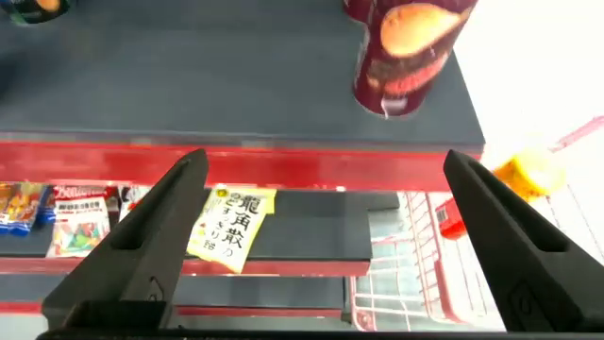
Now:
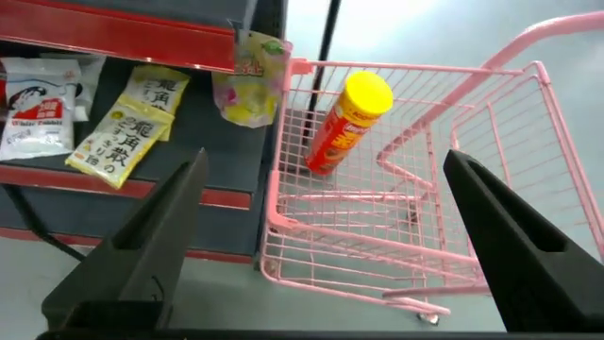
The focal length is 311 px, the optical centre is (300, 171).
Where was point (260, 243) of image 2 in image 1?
[347, 295]
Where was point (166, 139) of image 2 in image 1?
[272, 211]
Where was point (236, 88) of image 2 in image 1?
hidden
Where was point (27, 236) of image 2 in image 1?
hidden
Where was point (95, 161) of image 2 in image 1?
[212, 245]
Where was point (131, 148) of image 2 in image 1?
[244, 227]
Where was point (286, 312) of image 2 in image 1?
out of view
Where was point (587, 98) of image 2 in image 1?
out of view
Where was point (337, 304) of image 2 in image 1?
out of view
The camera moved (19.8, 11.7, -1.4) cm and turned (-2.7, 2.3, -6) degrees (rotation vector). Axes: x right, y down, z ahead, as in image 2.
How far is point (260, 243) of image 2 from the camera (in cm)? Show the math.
In image 1: (347, 295)
Lens distortion: small
With the camera's turn undone = (347, 295) rotated by (2.7, -2.3, 6) degrees = (321, 281)
Parallax in x = 321 - 260 = 61 px
Pixels from centre = 321 - 300 = 21 px
Depth = (focal length * move right - pixels from centre * move ahead) / parallax = (311 * 19.8 - 21 * (-1.4)) / 61 = (6157.8 - (-29.4)) / 61 = 6187.2 / 61 = 101.4 cm
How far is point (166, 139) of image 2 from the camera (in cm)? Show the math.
In image 1: (272, 211)
Lens distortion: small
With the camera's turn undone = (272, 211) rotated by (2.7, -2.3, 6) degrees = (256, 193)
Parallax in x = 256 - 166 = 90 px
Pixels from centre = 256 - 300 = -44 px
Depth = (focal length * move right - pixels from centre * move ahead) / parallax = (311 * 19.8 - (-44) * (-1.4)) / 90 = (6157.8 - 61.6) / 90 = 6096.2 / 90 = 67.7 cm
